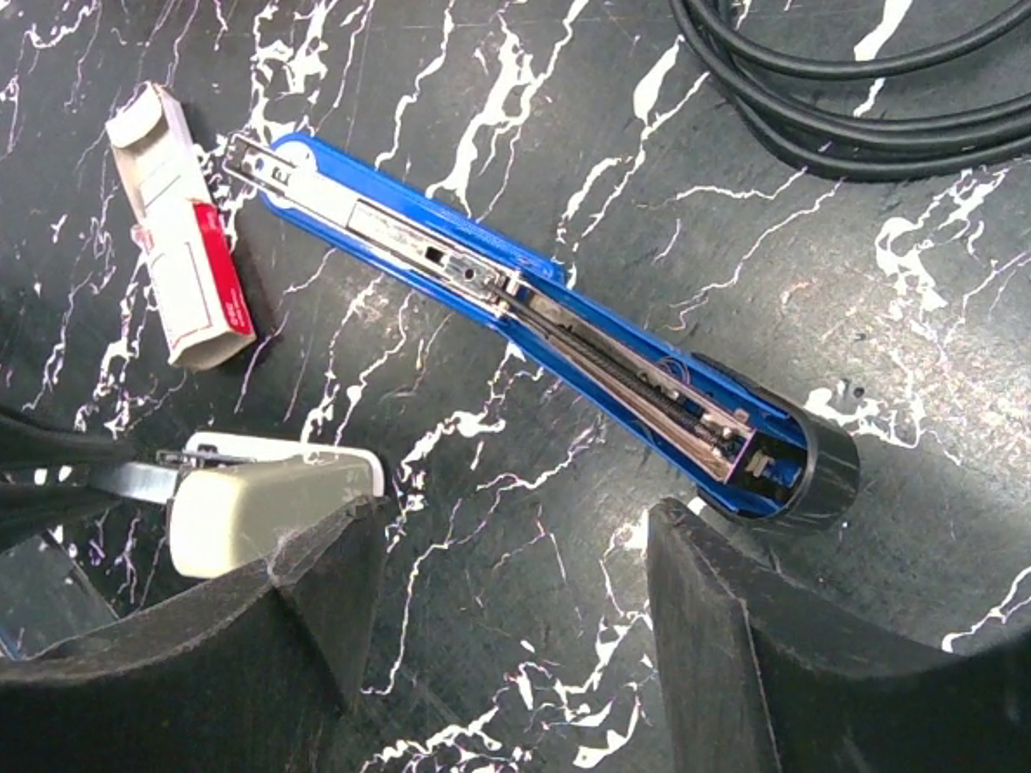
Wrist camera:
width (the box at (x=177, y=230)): 39 mm
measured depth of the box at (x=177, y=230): 330 mm
